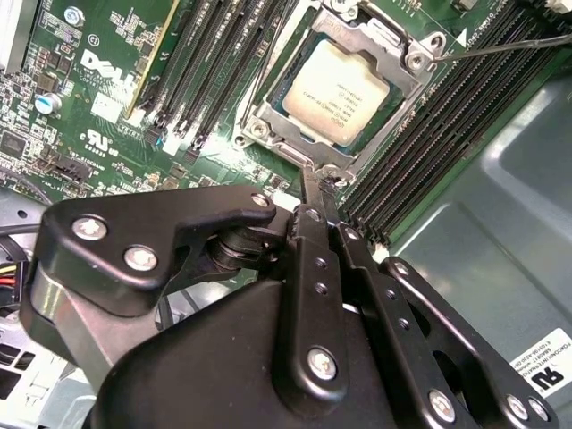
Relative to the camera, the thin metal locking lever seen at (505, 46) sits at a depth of 5.3 in.
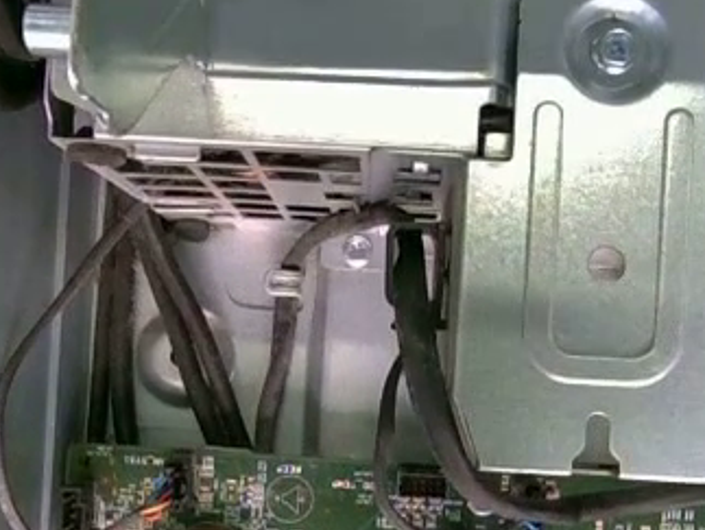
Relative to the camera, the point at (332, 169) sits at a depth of 6.6 in.
